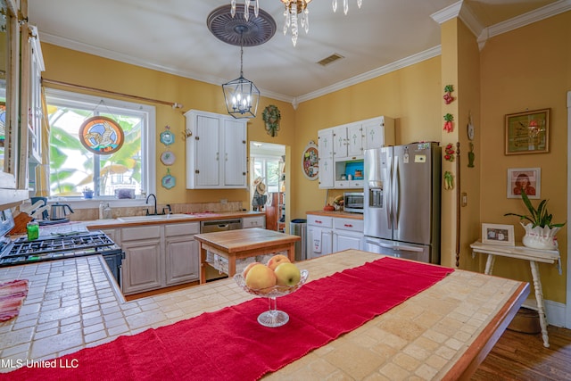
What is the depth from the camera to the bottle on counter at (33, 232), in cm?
189.4
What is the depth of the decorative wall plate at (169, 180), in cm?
389.8
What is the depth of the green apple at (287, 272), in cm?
78.7
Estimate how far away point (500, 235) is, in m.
2.664
